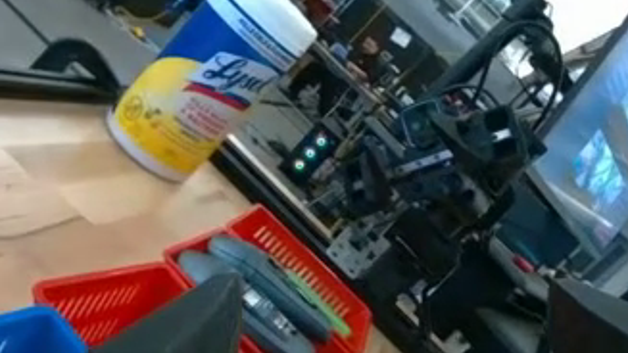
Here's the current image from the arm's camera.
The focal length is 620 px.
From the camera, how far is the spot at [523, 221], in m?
1.259

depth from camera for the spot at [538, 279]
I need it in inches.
46.6

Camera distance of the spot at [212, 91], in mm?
608

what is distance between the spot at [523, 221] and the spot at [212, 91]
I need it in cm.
85.6

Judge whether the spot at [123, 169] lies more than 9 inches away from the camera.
Yes.

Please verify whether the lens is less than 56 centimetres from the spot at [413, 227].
No.

